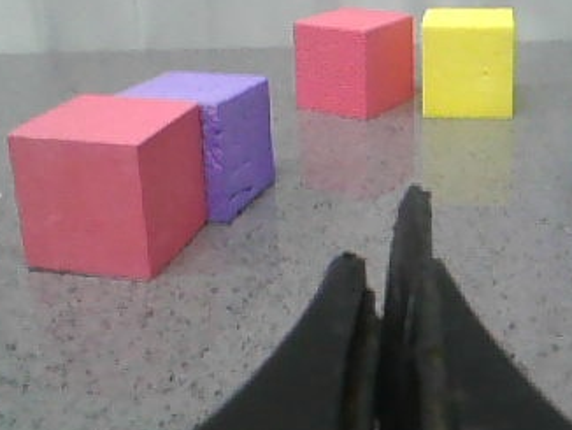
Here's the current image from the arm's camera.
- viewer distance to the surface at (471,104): 556 mm
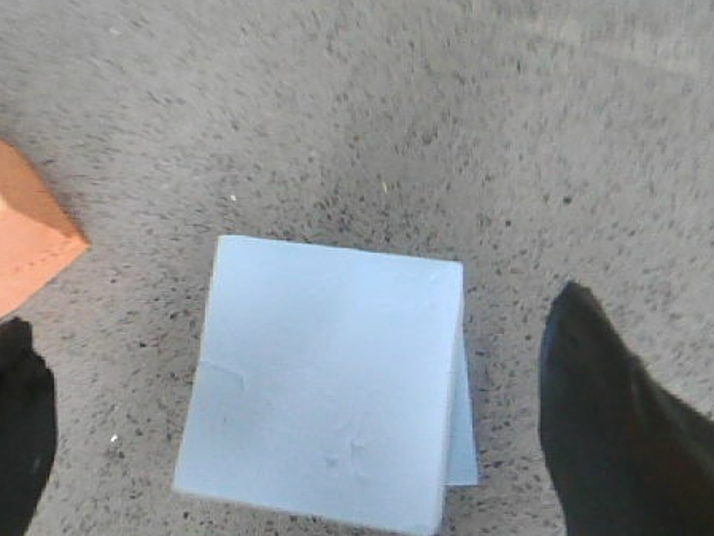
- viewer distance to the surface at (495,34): 315 mm
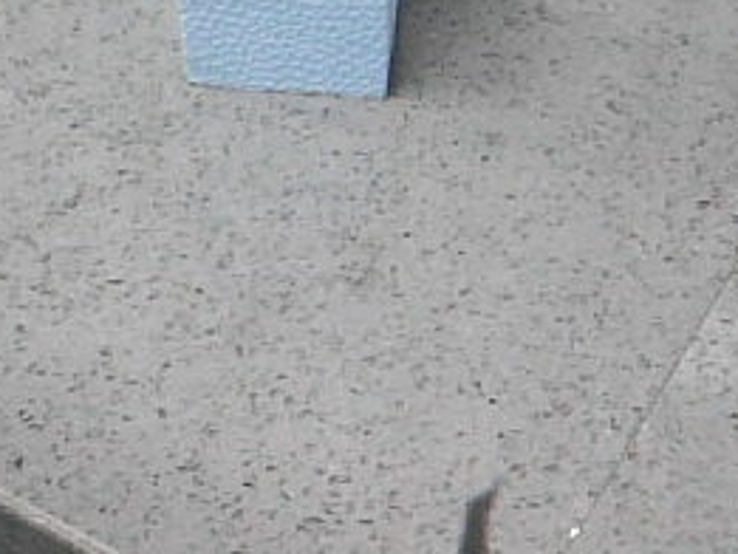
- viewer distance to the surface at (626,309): 365 mm
